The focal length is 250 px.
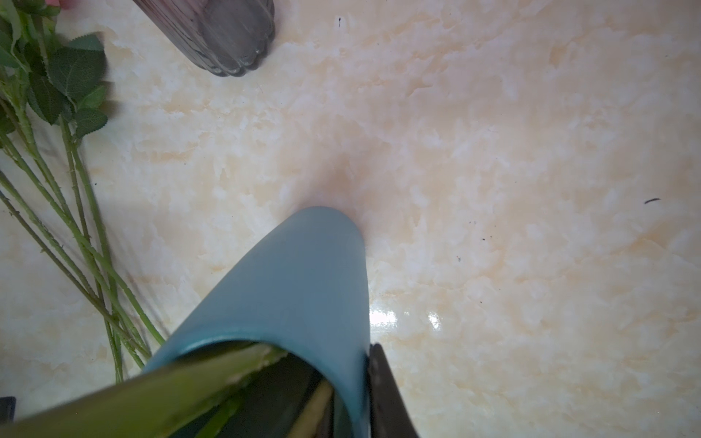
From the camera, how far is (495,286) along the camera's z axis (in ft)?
0.904

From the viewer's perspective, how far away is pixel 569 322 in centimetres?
27.5

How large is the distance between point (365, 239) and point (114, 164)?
308 millimetres

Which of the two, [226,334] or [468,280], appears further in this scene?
[468,280]

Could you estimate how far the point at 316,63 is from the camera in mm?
262

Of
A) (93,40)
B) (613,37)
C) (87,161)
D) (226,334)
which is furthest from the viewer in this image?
(87,161)

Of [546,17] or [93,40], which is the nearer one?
[546,17]

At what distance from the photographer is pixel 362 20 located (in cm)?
25.4

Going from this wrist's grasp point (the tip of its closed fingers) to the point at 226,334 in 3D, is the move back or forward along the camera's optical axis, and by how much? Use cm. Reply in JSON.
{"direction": "back", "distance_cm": 2.6}

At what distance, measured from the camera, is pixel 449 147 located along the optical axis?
26.2cm

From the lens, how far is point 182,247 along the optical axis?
29.6cm

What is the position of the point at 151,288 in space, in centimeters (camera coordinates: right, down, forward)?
(-24.6, 8.0, 30.5)

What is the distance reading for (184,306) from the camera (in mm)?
305

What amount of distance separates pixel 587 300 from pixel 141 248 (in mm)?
521

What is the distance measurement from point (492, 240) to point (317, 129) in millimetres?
224

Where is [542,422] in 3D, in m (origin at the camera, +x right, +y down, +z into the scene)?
(0.231, 0.225, 0.290)

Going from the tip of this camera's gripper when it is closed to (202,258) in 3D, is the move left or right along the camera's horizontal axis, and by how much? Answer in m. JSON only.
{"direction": "left", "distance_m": 0.176}

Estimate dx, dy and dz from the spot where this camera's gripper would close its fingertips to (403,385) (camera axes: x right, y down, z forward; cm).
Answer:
(6.8, 13.8, 20.3)

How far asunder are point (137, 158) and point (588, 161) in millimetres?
498

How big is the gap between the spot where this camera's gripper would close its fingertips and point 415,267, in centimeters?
20.1

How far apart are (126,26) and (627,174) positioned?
0.558 meters

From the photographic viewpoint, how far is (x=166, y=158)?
285 millimetres

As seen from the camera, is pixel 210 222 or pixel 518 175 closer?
pixel 518 175

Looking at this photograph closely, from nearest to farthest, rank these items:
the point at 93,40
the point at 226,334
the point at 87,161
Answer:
the point at 226,334 < the point at 93,40 < the point at 87,161

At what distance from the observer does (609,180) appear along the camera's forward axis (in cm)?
25.5

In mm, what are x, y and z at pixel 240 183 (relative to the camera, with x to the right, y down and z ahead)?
(-124, -39, 282)

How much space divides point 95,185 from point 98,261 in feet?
0.286
